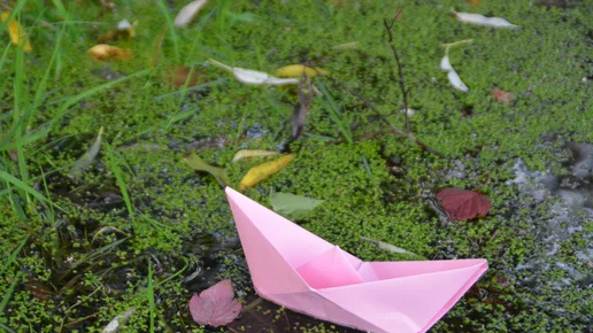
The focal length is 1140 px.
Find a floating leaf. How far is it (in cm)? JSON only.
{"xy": [254, 76], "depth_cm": 107.3}
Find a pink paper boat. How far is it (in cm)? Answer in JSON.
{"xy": [346, 277], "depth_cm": 82.7}
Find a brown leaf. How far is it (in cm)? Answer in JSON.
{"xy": [463, 203], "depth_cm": 93.5}
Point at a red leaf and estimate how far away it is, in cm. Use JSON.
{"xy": [215, 306], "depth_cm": 85.7}
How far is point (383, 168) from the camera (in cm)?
98.3
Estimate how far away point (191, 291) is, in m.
0.874
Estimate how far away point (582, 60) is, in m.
1.111
